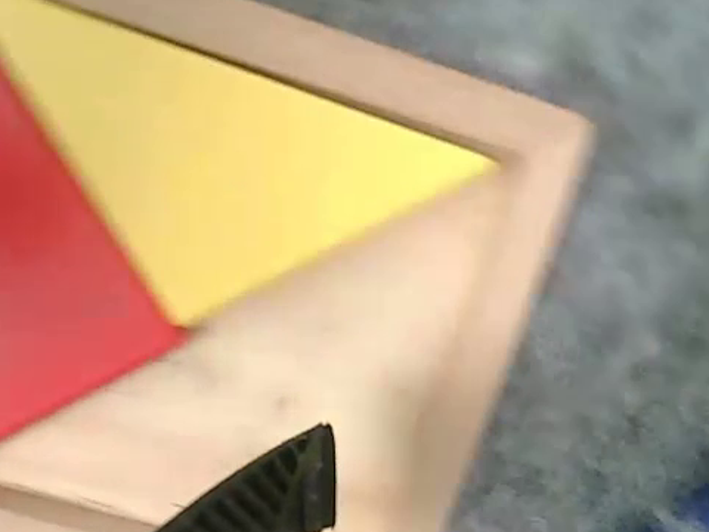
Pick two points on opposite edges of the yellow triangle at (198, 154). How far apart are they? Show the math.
Physical size ~ 4.5 cm
Edges: (150, 290), (230, 66)
Size in pixels = sqrt((230 - 150)**2 + (290 - 66)**2) = 238 px
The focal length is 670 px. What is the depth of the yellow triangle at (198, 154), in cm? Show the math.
Distance from the camera = focal length * physical size / size in pixels = 670 * 4.5 / 238 = 12.7 cm
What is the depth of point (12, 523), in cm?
15.1
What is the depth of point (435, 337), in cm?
14.4
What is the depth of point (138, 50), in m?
0.121
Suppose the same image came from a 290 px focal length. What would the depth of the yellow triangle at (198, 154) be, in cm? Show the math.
Distance from the camera = focal length * physical size / size in pixels = 290 * 4.5 / 238 = 5.5 cm
